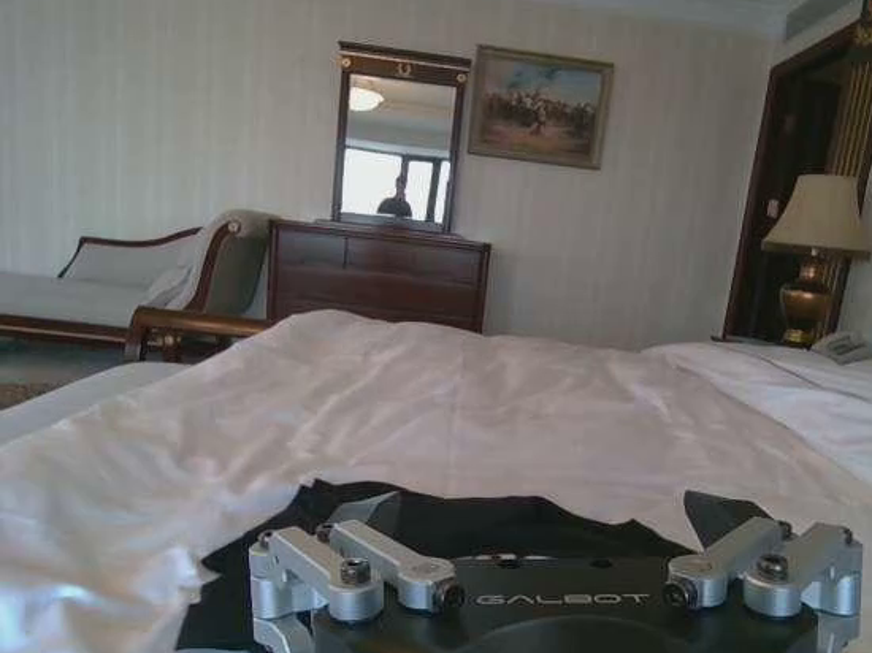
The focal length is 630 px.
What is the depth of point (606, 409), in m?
1.125
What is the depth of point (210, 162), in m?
3.525
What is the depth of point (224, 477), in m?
0.661
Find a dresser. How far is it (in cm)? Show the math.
Location: (382, 273)
Edges: (270, 269), (485, 281)
Apparent size = √((485 − 270)² + (281 − 269)²) = 215 px
Real size ≈ 111.6 cm
Depth = focal length × real size ÷ apparent size = 630 × 111.6 ÷ 215 = 327.0 cm
